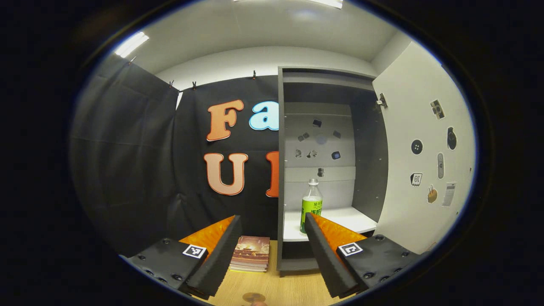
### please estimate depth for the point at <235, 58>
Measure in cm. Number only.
130.3

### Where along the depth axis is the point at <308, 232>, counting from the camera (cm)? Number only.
12.5

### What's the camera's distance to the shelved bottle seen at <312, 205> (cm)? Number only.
36.1

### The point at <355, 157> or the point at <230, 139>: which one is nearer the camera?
point at <355, 157>

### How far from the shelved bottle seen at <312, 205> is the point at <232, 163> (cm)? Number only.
63.2

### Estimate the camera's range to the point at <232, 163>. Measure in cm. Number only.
86.1

